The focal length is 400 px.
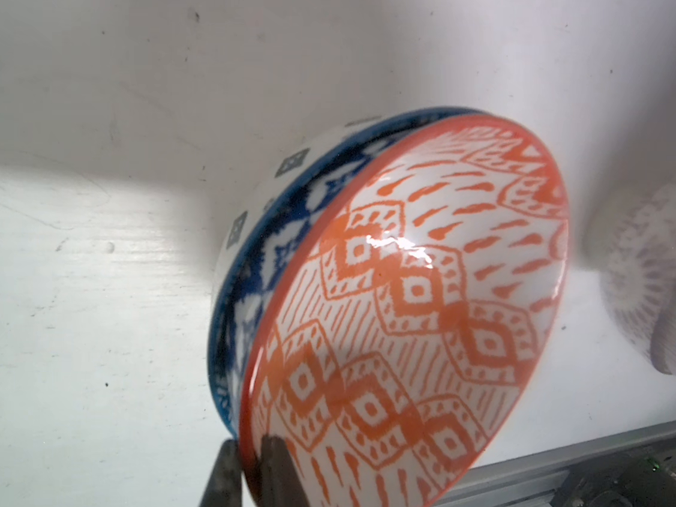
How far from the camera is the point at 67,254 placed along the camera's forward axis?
0.12m

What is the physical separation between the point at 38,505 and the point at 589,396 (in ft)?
1.30

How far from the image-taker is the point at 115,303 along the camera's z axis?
13.9 centimetres

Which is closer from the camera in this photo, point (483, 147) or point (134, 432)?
point (483, 147)

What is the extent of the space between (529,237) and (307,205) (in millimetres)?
93

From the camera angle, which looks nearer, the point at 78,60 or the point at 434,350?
the point at 78,60

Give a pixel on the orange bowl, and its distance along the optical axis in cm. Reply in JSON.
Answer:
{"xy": [404, 323], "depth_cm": 16.1}

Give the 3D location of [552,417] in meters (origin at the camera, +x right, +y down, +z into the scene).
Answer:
(0.162, 0.120, 0.369)

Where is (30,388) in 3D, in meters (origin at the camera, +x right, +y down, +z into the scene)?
(-0.117, 0.049, 0.137)

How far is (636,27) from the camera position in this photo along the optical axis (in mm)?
207

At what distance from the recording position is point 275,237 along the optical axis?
0.08 m

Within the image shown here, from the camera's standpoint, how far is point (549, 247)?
14.7cm

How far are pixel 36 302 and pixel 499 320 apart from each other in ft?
0.54

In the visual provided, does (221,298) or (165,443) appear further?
(165,443)

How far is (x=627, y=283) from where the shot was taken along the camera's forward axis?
22.9 centimetres

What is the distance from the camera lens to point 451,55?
0.16m

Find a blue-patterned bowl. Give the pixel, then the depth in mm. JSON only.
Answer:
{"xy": [267, 246], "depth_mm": 82}

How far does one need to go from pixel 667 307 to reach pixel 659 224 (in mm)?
35

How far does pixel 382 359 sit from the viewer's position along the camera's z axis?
160 mm
